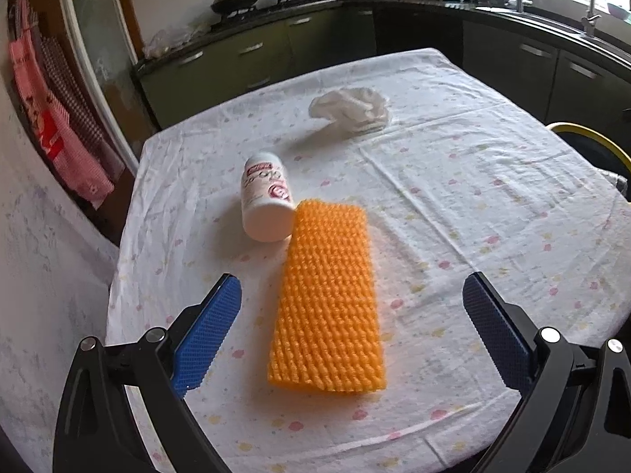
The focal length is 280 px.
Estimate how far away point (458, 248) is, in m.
0.205
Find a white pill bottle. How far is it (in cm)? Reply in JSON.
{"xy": [267, 207], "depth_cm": 20.4}
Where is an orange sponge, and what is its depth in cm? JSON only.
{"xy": [325, 344], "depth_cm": 14.2}
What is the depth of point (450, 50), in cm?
93.5
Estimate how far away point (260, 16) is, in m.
1.229
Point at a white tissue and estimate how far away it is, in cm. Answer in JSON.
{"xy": [359, 110], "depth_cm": 30.0}
